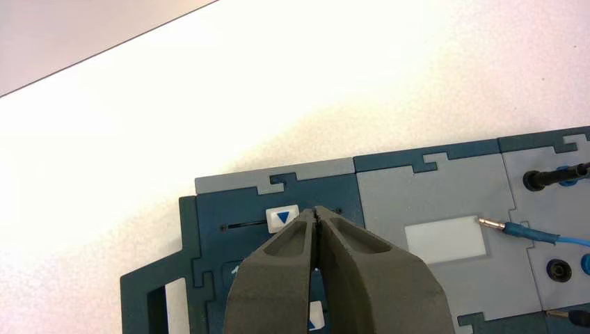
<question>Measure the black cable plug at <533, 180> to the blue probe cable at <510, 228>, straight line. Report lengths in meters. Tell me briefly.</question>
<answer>The distance is about 0.037 metres.</answer>
